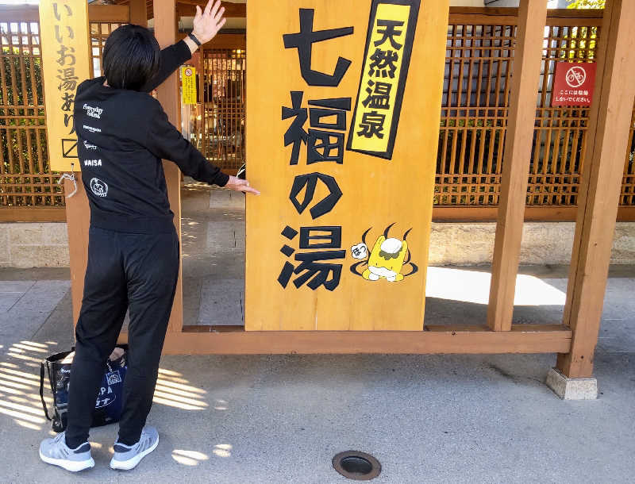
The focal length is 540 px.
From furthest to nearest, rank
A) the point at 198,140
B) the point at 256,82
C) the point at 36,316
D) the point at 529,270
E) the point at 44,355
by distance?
the point at 198,140 → the point at 529,270 → the point at 36,316 → the point at 44,355 → the point at 256,82

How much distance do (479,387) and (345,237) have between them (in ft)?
4.98

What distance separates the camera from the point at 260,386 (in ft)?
12.4

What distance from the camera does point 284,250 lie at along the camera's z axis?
11.3 ft

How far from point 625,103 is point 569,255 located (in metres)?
3.78

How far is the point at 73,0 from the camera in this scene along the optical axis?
3.03 metres

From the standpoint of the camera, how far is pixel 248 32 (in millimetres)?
3131

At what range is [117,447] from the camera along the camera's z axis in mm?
2859

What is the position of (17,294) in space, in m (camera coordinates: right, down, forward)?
(-3.02, 0.53, 5.40)

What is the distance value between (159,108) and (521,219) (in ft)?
7.90

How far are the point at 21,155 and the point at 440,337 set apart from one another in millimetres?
5077

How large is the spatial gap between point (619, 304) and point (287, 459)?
4174mm

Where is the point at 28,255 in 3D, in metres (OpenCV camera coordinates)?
(-3.36, 0.15, 6.25)

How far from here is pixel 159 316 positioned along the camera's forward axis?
280 cm

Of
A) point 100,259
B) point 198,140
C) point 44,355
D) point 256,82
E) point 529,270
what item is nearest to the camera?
point 100,259

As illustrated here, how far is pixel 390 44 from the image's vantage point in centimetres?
323

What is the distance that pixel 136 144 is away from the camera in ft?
8.58

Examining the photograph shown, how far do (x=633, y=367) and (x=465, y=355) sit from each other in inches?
50.5

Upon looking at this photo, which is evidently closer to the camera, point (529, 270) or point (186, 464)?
point (186, 464)

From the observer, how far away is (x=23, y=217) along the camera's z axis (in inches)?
244

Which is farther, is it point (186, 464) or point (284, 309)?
point (284, 309)

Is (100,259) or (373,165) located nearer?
(100,259)

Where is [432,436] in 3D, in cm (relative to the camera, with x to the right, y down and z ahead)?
(70, 118, 325)
